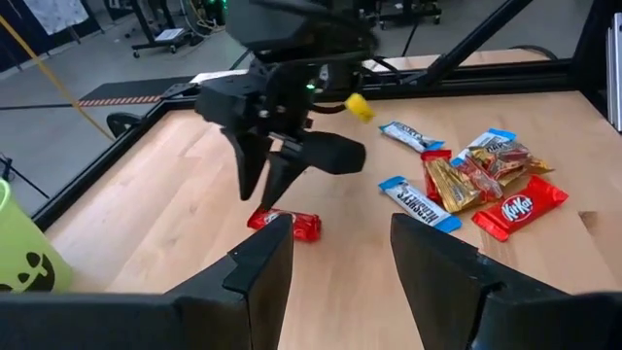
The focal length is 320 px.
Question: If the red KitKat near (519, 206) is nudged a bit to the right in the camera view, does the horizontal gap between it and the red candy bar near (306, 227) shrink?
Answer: No.

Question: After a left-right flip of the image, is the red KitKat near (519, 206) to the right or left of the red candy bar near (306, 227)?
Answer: Left.

